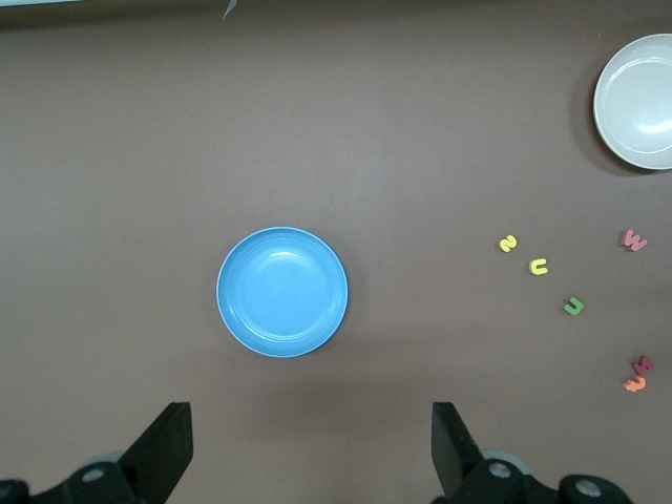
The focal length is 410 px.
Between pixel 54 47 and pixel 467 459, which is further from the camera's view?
pixel 54 47

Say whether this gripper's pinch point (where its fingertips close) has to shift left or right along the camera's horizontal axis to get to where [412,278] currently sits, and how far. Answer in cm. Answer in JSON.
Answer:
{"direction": "right", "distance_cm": 12.4}

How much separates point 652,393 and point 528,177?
393 mm

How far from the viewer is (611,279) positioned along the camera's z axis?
630mm

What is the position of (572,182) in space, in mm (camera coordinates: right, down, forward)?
(361, -115, 624)

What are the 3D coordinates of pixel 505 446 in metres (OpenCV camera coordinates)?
(0.265, 0.303, 0.643)

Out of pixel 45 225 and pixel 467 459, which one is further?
pixel 45 225

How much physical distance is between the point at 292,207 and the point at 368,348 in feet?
0.818

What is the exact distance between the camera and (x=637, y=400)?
63.7 cm

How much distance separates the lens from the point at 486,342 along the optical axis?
63.6cm

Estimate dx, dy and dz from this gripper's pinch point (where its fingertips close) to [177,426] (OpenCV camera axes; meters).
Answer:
(-0.044, -0.005, -0.027)

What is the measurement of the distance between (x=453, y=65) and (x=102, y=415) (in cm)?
78.0

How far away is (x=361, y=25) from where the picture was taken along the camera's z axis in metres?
0.617

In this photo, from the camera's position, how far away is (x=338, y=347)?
2.098 ft

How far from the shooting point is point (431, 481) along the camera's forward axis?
64.7 cm

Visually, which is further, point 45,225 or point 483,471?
point 45,225

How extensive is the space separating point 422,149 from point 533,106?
0.600 ft

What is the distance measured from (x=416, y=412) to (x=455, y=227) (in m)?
0.297

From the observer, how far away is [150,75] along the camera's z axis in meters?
0.625

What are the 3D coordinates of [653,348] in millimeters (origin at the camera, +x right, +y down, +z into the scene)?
(494, 144, 633)

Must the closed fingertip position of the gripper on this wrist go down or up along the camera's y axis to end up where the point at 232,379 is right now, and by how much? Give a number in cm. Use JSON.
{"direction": "down", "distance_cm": 13.3}

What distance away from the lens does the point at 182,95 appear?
0.626 m

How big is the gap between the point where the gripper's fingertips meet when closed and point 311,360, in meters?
0.488

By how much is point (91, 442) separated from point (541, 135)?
2.825 feet

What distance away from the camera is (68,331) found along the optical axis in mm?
643
